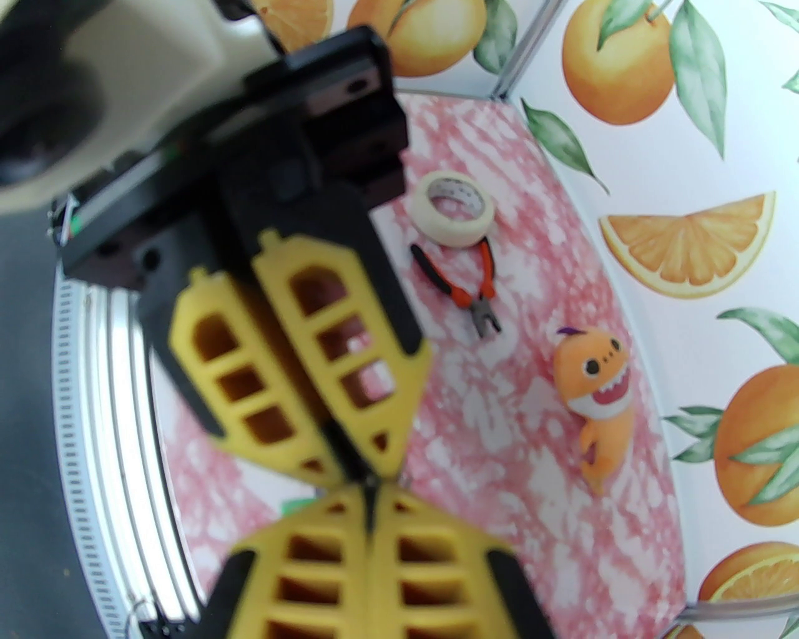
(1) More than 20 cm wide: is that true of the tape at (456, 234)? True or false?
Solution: False
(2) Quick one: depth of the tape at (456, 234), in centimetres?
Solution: 54.0
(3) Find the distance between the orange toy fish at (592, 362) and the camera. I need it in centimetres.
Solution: 44.9
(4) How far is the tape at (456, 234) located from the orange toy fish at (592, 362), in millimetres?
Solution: 242
